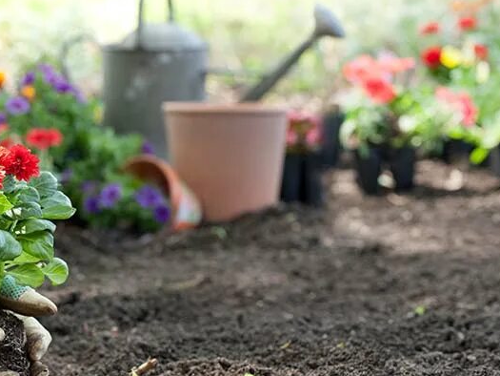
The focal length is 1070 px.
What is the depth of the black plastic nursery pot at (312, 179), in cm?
435.5
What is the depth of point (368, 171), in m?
4.56
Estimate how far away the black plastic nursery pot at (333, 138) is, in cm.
473.0
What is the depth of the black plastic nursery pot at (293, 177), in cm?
437.1
